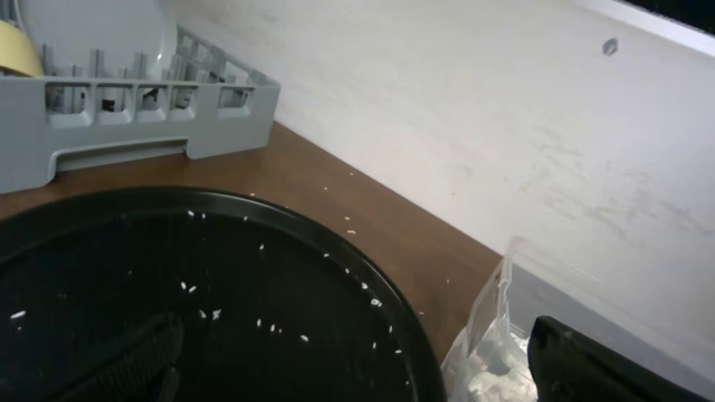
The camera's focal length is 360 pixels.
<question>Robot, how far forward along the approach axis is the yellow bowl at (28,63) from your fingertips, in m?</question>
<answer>About 0.280 m.</answer>
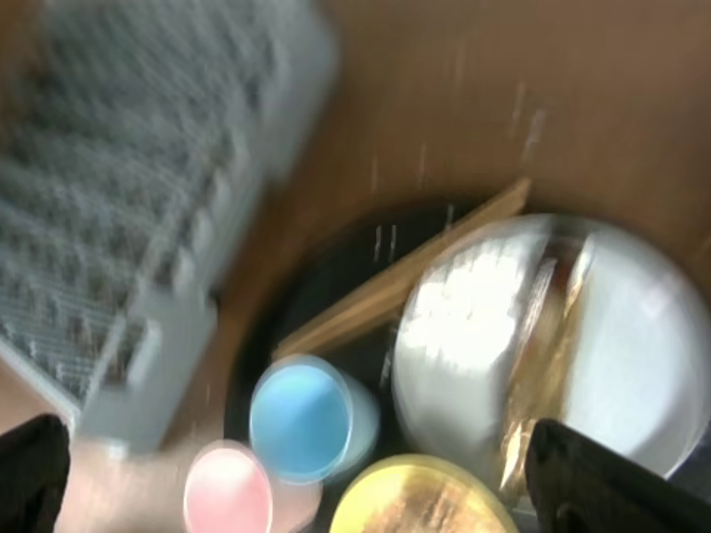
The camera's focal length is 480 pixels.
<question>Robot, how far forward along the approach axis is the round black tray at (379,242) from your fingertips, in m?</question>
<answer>About 0.321 m.</answer>
